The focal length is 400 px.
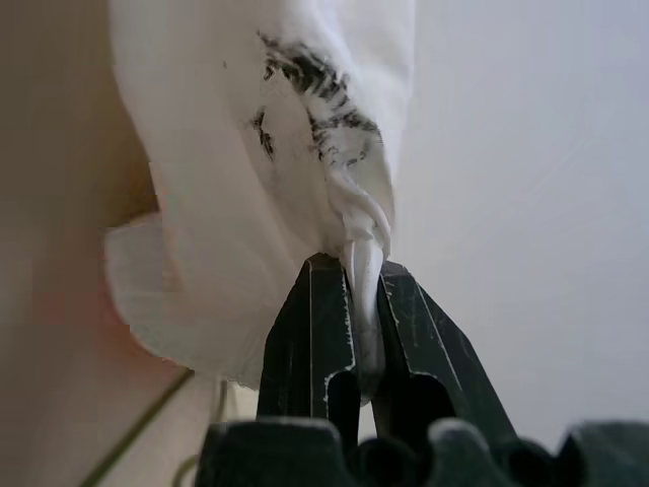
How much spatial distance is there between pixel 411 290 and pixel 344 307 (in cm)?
1.4

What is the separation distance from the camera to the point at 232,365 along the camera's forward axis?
120mm

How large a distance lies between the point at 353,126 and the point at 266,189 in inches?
1.08

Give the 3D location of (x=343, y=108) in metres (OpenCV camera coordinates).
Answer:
(0.004, -0.023, 0.069)

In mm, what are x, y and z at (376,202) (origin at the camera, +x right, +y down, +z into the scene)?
(11, -7, 75)

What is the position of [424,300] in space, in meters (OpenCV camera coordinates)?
(0.019, 0.010, 0.072)

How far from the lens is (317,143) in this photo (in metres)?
0.071

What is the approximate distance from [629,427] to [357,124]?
58 millimetres

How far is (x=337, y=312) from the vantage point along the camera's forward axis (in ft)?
0.219

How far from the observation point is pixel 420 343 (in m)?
0.064

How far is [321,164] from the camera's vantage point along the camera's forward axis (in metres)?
0.073

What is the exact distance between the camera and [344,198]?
0.241ft

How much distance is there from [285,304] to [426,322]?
0.081 feet

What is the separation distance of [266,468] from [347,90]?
58 millimetres

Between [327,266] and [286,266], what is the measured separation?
24 millimetres

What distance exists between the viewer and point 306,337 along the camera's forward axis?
0.064 meters

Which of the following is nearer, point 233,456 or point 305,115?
point 233,456

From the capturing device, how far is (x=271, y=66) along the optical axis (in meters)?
0.071

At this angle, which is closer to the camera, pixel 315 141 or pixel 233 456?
pixel 233 456

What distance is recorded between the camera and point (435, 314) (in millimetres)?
70
